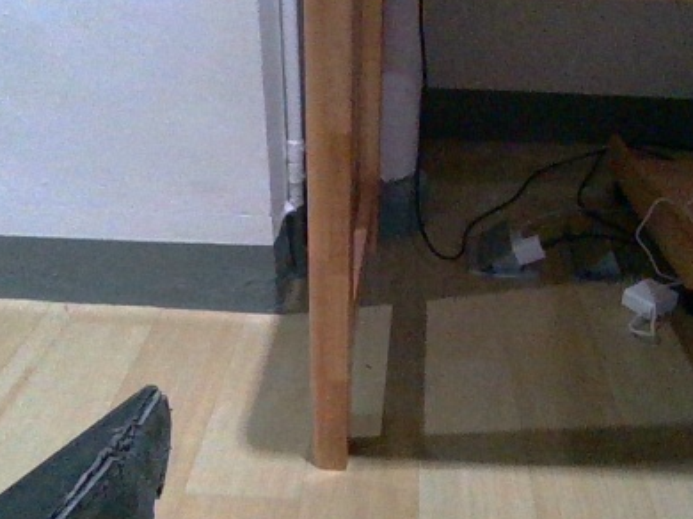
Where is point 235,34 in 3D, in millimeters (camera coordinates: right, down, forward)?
(-129, -262, 839)

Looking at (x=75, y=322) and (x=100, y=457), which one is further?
(x=75, y=322)

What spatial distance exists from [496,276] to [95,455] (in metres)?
1.026

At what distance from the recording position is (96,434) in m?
0.087

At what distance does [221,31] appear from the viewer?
2.740 ft

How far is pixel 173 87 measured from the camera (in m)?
0.881

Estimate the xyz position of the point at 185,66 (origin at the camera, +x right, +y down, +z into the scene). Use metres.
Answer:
(-0.191, -0.230, 0.862)

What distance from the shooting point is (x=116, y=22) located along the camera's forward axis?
830 mm

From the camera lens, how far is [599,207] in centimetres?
128.6

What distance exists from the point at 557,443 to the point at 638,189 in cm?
62.2

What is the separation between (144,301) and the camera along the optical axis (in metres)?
1.069

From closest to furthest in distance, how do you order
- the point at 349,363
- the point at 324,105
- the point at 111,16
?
the point at 324,105 → the point at 349,363 → the point at 111,16

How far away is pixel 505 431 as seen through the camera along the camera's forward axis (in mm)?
802

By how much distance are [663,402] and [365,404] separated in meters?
0.362

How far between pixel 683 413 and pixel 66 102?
841mm

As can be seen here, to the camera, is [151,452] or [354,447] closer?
[151,452]

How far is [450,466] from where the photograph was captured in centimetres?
75.7

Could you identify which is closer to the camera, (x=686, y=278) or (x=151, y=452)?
(x=151, y=452)

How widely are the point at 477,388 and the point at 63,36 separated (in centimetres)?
64.4

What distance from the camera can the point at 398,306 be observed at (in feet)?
3.297

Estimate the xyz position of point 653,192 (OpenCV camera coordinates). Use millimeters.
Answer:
(523, -114, 1181)

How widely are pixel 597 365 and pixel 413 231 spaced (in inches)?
16.17

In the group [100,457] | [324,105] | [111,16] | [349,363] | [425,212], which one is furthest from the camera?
[425,212]
